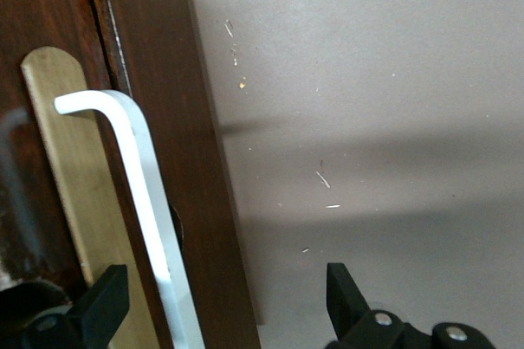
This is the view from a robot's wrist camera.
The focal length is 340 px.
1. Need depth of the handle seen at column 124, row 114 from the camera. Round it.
13 cm
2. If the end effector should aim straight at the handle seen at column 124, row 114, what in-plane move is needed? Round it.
left: 4 cm and up: 8 cm
